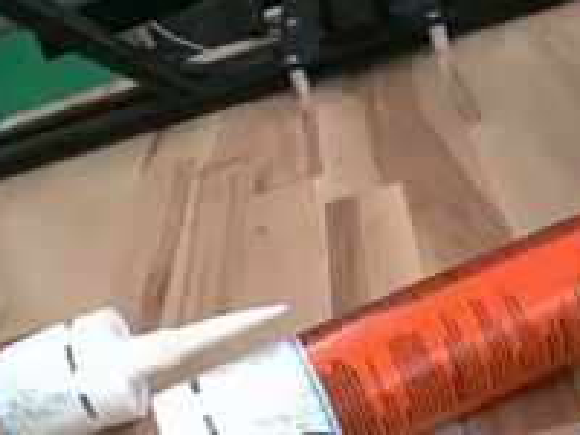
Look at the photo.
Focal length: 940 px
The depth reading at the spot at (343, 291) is 46 cm.
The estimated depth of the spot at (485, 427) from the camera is 34 cm.
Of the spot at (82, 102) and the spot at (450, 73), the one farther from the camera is the spot at (82, 102).
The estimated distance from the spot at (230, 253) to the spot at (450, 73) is 24 cm.
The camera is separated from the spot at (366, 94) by 70 cm.
